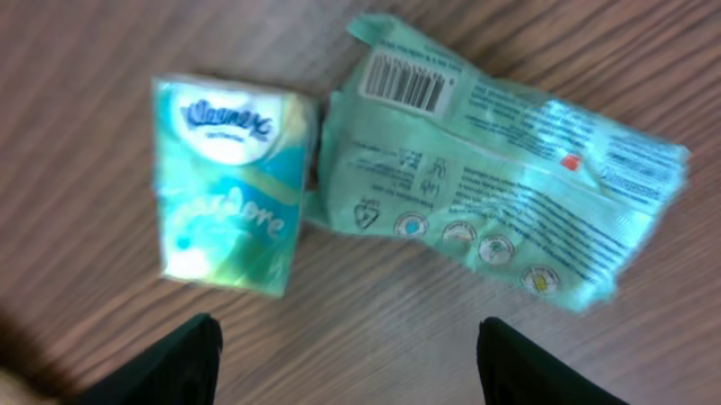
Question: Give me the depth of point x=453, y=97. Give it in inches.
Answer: 5 inches

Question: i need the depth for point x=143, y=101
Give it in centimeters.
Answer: 14 centimeters

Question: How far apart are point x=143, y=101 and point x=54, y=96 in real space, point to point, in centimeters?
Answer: 4 centimeters

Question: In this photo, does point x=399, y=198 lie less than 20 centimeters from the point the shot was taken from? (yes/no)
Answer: yes

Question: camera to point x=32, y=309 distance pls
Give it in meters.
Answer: 0.18 meters

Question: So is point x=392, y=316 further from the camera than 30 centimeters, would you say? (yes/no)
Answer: no

